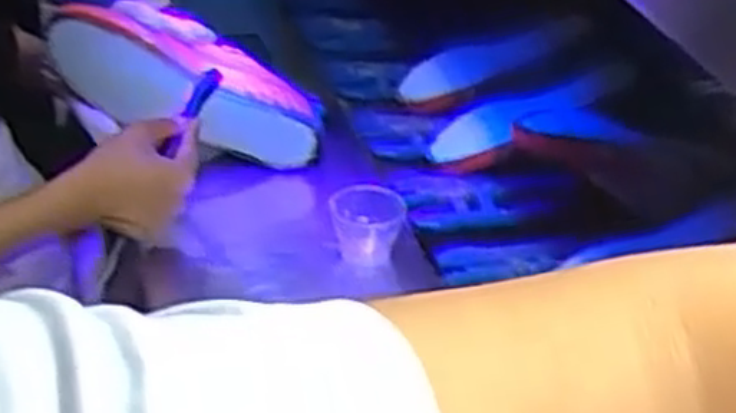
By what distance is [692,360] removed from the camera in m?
0.219

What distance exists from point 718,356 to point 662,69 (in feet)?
3.052

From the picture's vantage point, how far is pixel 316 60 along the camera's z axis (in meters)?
1.319

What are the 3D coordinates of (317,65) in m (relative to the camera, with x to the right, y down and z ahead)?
(-0.059, -0.172, 1.313)

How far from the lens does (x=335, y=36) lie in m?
1.397

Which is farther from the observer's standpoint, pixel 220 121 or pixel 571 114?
pixel 571 114

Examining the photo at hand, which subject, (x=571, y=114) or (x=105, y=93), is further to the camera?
(x=571, y=114)

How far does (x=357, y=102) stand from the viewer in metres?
1.257

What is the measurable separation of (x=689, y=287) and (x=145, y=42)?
0.769 m

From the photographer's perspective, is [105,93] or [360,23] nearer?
[105,93]

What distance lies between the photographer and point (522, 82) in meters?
1.179

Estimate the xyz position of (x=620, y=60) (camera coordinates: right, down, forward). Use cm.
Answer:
(28.2, -16.4, 115.5)

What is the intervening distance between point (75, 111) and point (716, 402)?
2.802 ft

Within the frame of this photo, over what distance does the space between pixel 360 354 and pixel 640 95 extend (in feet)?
3.060

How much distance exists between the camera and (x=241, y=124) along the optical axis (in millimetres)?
962

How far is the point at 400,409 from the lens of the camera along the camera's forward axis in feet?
0.653

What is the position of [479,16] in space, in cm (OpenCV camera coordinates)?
(14.2, -23.9, 132.6)

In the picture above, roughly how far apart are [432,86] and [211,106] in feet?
1.235

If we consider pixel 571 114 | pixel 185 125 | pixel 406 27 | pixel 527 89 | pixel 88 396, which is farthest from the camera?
pixel 406 27

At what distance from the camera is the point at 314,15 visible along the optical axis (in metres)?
1.445

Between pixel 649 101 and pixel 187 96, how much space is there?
0.471 metres

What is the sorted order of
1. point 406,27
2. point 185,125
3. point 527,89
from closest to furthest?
point 185,125, point 527,89, point 406,27

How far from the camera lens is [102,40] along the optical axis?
92.3 cm
